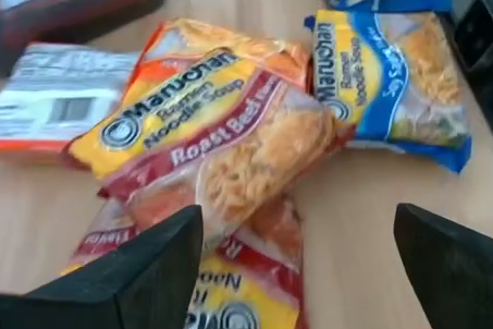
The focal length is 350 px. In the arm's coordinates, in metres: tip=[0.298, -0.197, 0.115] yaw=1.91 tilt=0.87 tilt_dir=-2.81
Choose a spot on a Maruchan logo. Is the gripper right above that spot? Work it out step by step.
Maruchan logo: pixel (121, 130)
Where the gripper would land: (286, 281)
Error right in the picture ~ -0.090 m
Error up in the picture ~ 0.072 m
Picture right, in the arm's axes = (cos(yaw), sin(yaw)) = (cos(1.91), sin(1.91)) = (-0.333, 0.943)
Picture up, in the arm's axes = (-sin(yaw), cos(yaw)) = (-0.943, -0.333)
Move = error right * picture right + error up * picture up = -0.090 * (-0.333, 0.943) + 0.072 * (-0.943, -0.333) = (-0.038, -0.109) m
New position = tip + move = (0.298, -0.197) + (-0.038, -0.109) = (0.260, -0.306) m
Length of the move = sqrt((-0.038)**2 + (-0.109)**2) = 0.115 m
Lined up (within 0.02 m)? 0.115 >= 0.02, so no
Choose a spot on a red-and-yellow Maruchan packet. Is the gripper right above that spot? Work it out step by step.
Red-and-yellow Maruchan packet: pixel (220, 134)
Where the gripper would land: (286, 281)
Error right in the picture ~ -0.035 m
Error up in the picture ~ 0.066 m
Picture right, in the arm's axes = (cos(yaw), sin(yaw)) = (cos(1.91), sin(1.91)) = (-0.333, 0.943)
Picture up, in the arm's axes = (-sin(yaw), cos(yaw)) = (-0.943, -0.333)
Move = error right * picture right + error up * picture up = -0.035 * (-0.333, 0.943) + 0.066 * (-0.943, -0.333) = (-0.051, -0.055) m
New position = tip + move = (0.298, -0.197) + (-0.051, -0.055) = (0.247, -0.252) m
Length of the move = sqrt((-0.051)**2 + (-0.055)**2) = 0.075 m
Lined up (within 0.02 m)? 0.075 >= 0.02, so no
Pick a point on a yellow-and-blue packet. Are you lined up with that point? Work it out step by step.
Yellow-and-blue packet: pixel (390, 85)
Where the gripper would land: (286, 281)
Error right in the picture ~ 0.076 m
Error up in the picture ~ 0.130 m
Picture right, in the arm's axes = (cos(yaw), sin(yaw)) = (cos(1.91), sin(1.91)) = (-0.333, 0.943)
Picture up, in the arm's axes = (-sin(yaw), cos(yaw)) = (-0.943, -0.333)
Move = error right * picture right + error up * picture up = 0.076 * (-0.333, 0.943) + 0.130 * (-0.943, -0.333) = (-0.148, 0.028) m
New position = tip + move = (0.298, -0.197) + (-0.148, 0.028) = (0.150, -0.169) m
Length of the move = sqrt((-0.148)**2 + 0.028**2) = 0.151 m
Lined up (within 0.02 m)? 0.151 >= 0.02, so no
